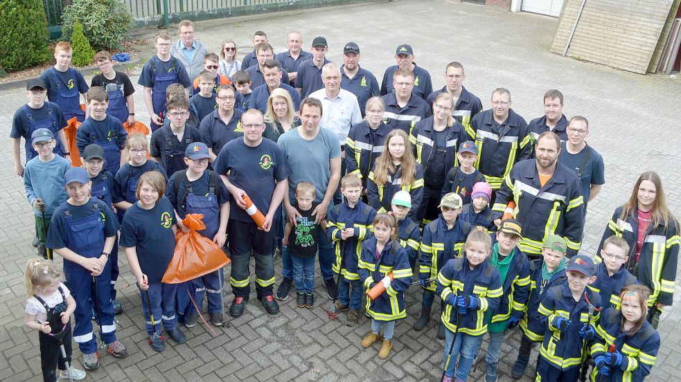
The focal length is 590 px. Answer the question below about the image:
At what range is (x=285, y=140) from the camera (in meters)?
6.38

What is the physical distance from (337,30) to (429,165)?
12.5 meters

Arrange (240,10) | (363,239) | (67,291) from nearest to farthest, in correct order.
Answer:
(67,291)
(363,239)
(240,10)

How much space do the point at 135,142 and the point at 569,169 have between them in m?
4.36

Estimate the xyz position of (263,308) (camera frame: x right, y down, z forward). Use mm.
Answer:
(-838, 1288, 6449)

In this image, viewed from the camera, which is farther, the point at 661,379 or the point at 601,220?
the point at 601,220

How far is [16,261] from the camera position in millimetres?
6969

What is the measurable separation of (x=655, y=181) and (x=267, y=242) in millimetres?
3832

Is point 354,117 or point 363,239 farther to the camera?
point 354,117

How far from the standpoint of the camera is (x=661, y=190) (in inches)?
220

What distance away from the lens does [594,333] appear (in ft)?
16.3

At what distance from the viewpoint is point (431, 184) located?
22.7 ft

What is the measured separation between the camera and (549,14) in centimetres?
2075

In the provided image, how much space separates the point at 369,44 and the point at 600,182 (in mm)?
11502

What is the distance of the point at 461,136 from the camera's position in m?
6.77

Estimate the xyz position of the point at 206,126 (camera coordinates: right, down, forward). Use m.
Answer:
(-1.51, -0.72, 6.68)

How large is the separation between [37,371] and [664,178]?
9463mm

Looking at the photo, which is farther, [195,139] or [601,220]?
[601,220]

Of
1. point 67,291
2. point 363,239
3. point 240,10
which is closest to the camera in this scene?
point 67,291

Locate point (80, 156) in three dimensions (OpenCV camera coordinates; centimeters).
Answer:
(-337, -44, 765)

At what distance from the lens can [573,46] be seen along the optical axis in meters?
16.5

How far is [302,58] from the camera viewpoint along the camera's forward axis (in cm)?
946

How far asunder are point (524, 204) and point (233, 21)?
48.4 feet
